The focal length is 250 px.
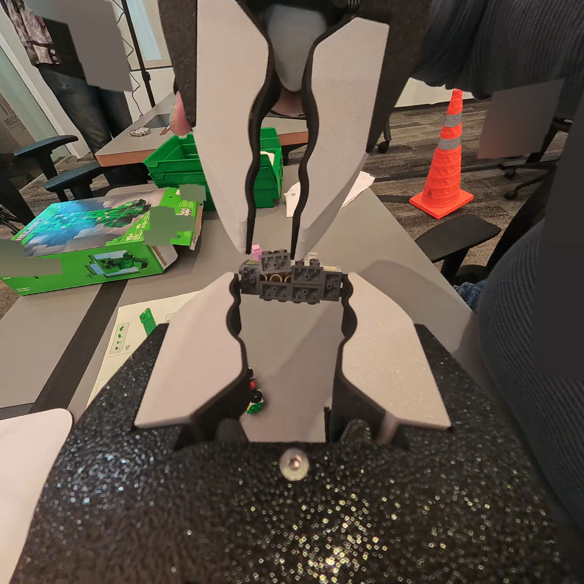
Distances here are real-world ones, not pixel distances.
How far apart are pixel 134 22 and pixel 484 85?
14.265ft

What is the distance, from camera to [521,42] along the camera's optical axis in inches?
8.07

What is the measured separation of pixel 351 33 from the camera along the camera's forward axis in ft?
0.290

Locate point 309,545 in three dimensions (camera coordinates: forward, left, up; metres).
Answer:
(0.040, -0.003, -0.041)

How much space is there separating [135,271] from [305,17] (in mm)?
471

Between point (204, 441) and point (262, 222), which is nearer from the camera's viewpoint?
point (204, 441)

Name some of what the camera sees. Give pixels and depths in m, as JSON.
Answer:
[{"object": "green set box", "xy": [102, 239], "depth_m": 0.430}, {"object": "dark grey lego assembly", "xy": [290, 279], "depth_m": 0.128}, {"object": "grey table", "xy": [396, 232], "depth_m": 0.516}, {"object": "orange cone", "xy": [447, 162], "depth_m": 1.525}]

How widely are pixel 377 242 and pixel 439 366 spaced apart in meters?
0.459

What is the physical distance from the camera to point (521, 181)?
6.491 feet

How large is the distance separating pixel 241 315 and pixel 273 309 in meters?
0.052

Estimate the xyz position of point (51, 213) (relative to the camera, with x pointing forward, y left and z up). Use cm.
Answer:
(52.0, 50.3, 16.5)

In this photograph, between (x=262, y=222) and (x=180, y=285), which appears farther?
(x=262, y=222)

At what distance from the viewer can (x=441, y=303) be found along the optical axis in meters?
0.382

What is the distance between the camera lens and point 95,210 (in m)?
0.510

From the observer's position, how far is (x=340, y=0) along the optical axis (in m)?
0.086

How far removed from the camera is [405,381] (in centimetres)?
7.1

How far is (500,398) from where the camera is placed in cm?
28.3

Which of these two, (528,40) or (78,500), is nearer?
(78,500)
